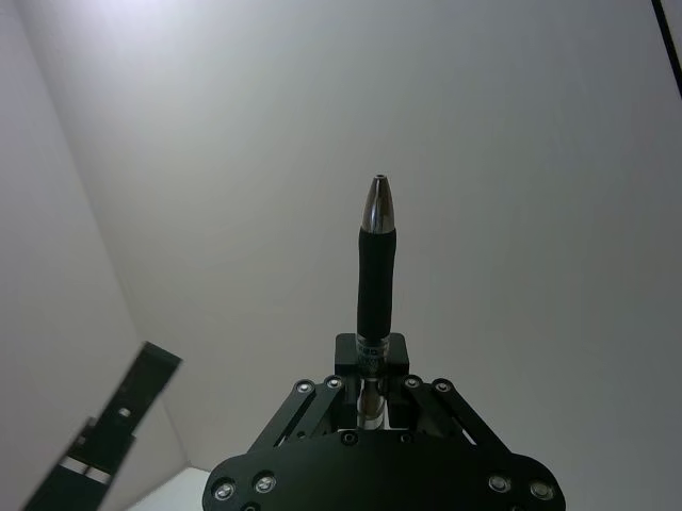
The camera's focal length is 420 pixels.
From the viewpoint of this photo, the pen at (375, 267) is 139 mm away.
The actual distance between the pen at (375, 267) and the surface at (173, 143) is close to 576 mm.
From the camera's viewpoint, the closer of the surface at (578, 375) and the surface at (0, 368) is the surface at (578, 375).
